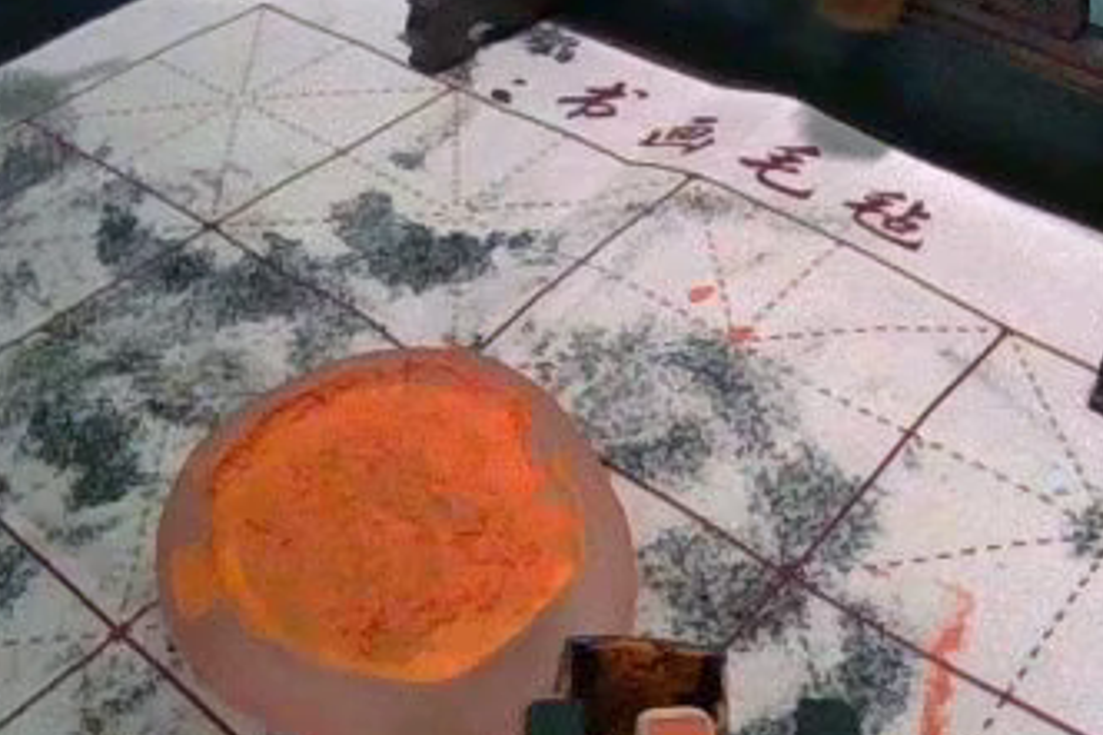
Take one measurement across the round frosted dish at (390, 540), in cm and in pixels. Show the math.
Physical size ≈ 8.8 cm
Edge pixels: (233, 706), (552, 405)
Size in pixels = √((552 - 233)² + (706 - 405)²) = 439 px
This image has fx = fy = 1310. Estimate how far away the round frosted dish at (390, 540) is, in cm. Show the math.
Depth = focal length · physical size / size in pixels = 1310 · 8.8 / 439 = 26.3 cm
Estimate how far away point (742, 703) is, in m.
0.240
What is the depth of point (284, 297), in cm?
33.5
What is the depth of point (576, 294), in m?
0.332
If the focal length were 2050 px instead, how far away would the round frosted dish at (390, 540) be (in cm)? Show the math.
Depth = focal length · physical size / size in pixels = 2050 · 8.8 / 439 = 41.1 cm
